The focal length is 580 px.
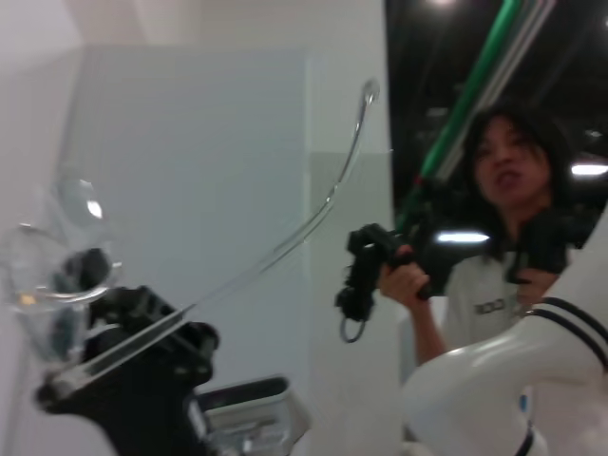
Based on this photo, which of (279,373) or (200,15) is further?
(200,15)

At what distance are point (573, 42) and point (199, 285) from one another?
14.755 ft

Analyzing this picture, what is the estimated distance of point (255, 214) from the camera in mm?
904

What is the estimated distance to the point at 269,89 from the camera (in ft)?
3.278

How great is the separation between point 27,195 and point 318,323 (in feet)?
4.277

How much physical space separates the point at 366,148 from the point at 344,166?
0.121 m

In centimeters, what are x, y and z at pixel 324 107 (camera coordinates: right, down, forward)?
(10.8, -49.5, 232.1)

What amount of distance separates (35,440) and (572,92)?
5259mm

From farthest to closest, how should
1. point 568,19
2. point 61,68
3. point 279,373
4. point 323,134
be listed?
point 568,19
point 323,134
point 61,68
point 279,373

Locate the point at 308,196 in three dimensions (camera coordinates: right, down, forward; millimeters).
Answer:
(18, -57, 935)

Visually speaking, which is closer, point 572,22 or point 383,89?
point 383,89

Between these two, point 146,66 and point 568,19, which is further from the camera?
point 568,19

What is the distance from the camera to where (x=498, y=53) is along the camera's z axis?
156.44 inches

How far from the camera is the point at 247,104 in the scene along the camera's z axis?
98.5cm

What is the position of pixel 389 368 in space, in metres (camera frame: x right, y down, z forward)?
(0.307, 0.456, 1.928)

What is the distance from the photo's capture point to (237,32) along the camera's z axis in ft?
8.039

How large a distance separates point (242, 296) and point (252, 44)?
71.41 inches

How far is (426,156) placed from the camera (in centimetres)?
651.9

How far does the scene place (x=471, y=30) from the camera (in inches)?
191.04

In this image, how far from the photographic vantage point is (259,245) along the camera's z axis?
0.883 meters

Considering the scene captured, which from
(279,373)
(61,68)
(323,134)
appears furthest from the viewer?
(323,134)

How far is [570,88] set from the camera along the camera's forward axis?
498.6cm

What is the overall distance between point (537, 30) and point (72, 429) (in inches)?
144.86
